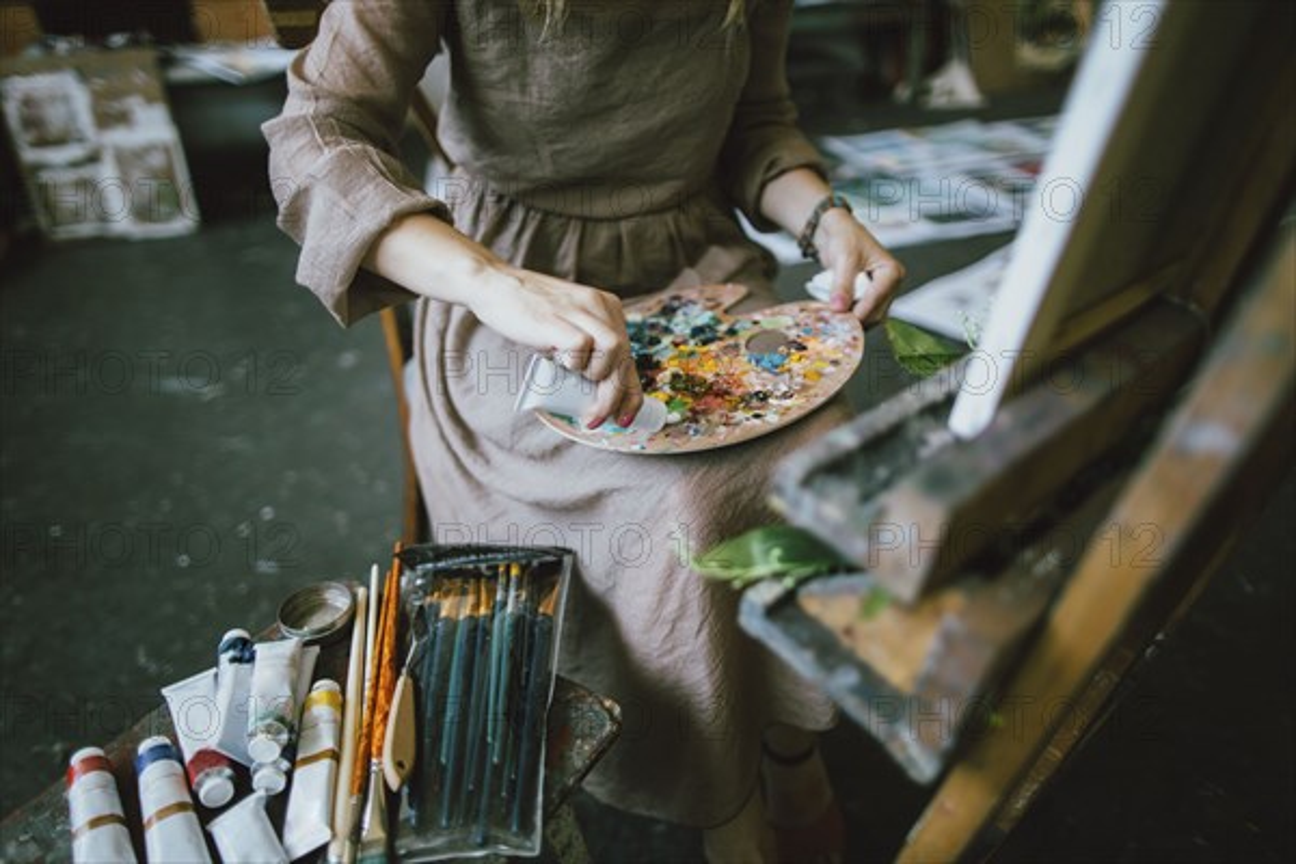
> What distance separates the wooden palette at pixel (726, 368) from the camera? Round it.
113 cm
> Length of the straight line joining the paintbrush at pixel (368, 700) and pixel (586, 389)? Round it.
33 cm
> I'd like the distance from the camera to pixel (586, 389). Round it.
103 cm
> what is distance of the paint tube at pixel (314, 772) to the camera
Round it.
95 cm
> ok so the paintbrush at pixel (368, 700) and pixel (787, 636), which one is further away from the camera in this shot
the paintbrush at pixel (368, 700)
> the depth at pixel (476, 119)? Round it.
124 cm
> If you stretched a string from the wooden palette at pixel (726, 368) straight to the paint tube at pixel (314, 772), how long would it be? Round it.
53 cm
